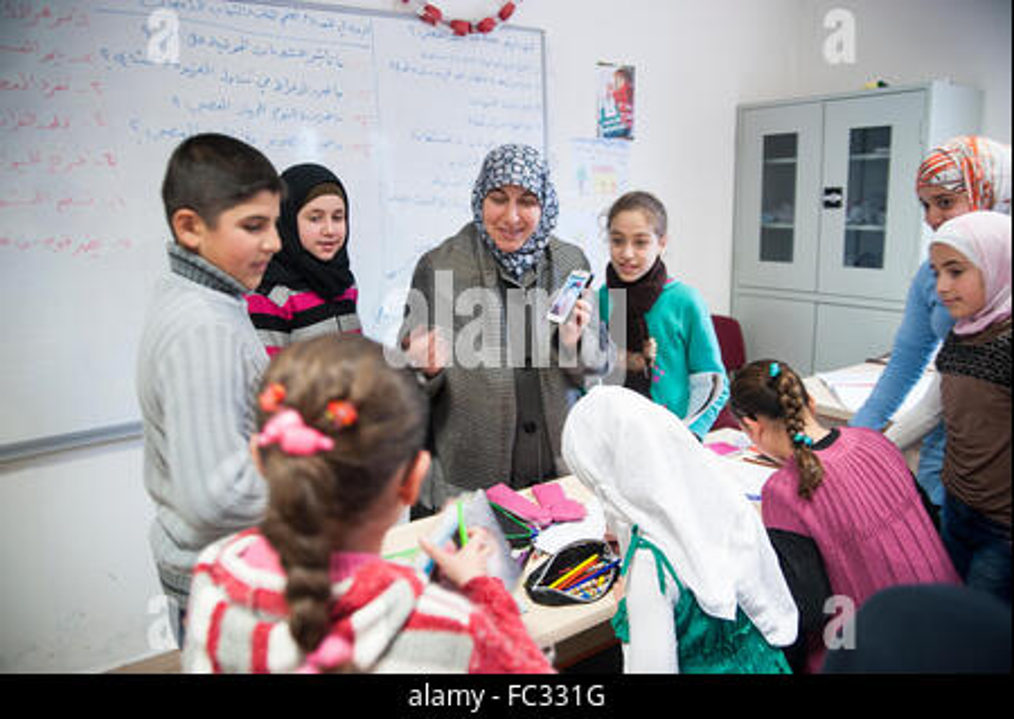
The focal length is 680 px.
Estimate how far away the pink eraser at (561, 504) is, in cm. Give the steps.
Opposite edges: (536, 485), (577, 520)
Physical size ≈ 11.6 cm
Size in pixels = √((577 - 536)² + (520 - 485)²) = 54 px
Depth = focal length · physical size / size in pixels = 680 · 11.6 / 54 = 146.1 cm
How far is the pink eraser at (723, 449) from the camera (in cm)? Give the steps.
Opposite edges: (706, 447), (738, 447)
Physical size ≈ 8.3 cm
Size in pixels = 738 - 706 = 32 px
Depth = focal length · physical size / size in pixels = 680 · 8.3 / 32 = 176.4 cm
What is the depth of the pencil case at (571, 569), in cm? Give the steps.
Opposite edges: (530, 598), (609, 547)
Physical size ≈ 16.9 cm
Size in pixels = √((609 - 530)² + (598 - 547)²) = 94 px
Depth = focal length · physical size / size in pixels = 680 · 16.9 / 94 = 122.3 cm
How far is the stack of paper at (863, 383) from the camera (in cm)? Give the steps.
Opposite edges: (815, 377), (932, 379)
Physical size ≈ 39.2 cm
Size in pixels = √((932 - 815)² + (379 - 377)²) = 117 px
Depth = focal length · physical size / size in pixels = 680 · 39.2 / 117 = 227.8 cm
